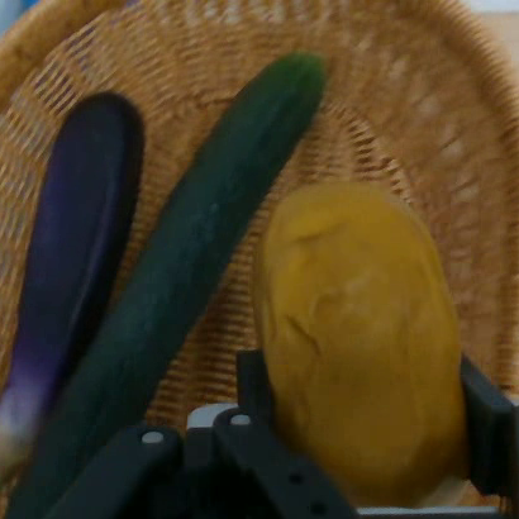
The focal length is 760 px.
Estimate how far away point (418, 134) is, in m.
0.37
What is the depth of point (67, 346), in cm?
35.3
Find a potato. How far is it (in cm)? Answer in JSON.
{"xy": [361, 336], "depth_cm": 16.0}
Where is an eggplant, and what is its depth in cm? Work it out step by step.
Location: (70, 253)
Opposite edges: (21, 464), (114, 94)
Span in pixels = √((114 - 21)² + (464 - 94)²) = 382 px
True span ≈ 18.9 cm
Distance = focal length × true span / span in pixels = 760 × 18.9 / 382 = 37.6 cm
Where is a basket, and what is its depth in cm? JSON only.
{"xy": [418, 101], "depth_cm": 36.5}
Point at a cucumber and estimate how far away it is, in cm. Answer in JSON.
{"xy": [190, 253], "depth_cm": 34.2}
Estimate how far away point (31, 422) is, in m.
0.35
